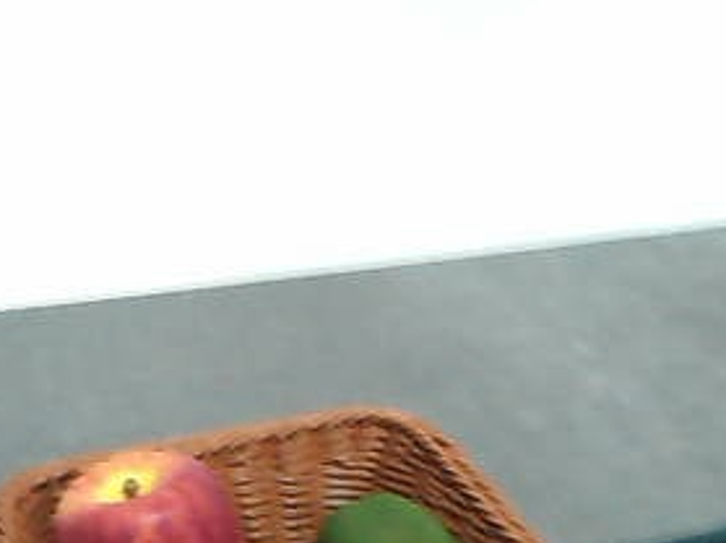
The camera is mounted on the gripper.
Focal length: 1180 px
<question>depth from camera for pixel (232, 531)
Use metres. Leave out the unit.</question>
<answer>0.448</answer>
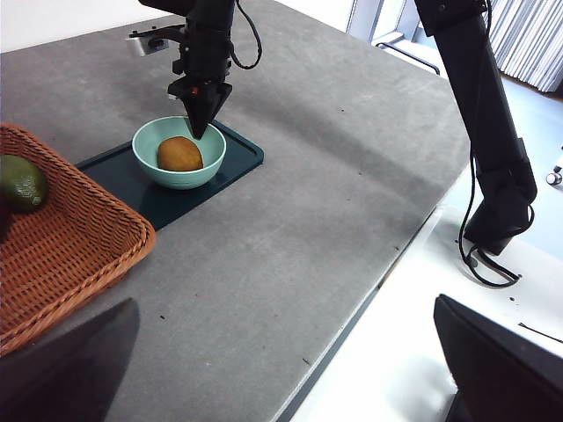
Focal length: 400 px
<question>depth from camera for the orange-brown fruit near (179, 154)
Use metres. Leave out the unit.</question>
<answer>0.541</answer>
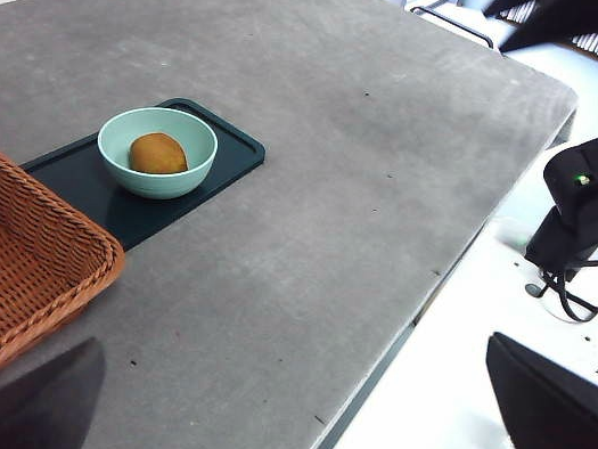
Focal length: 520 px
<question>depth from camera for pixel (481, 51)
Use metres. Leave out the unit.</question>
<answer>0.990</answer>
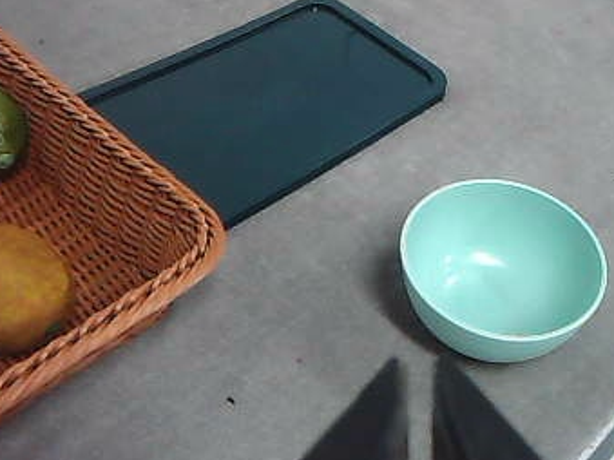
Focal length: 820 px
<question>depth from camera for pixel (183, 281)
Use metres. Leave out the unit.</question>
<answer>0.435</answer>
